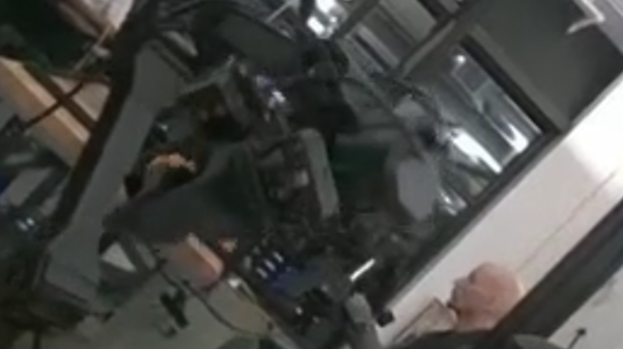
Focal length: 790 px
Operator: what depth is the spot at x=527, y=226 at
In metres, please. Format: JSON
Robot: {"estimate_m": 4.77}
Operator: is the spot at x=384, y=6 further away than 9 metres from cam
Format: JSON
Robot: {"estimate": false}
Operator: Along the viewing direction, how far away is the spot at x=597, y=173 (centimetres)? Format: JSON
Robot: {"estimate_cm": 476}
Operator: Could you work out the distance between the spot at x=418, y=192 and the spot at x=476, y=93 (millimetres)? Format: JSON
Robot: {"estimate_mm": 4352}
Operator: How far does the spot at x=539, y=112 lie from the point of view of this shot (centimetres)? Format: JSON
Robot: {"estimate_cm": 479}
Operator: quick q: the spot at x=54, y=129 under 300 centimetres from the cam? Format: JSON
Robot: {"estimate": true}
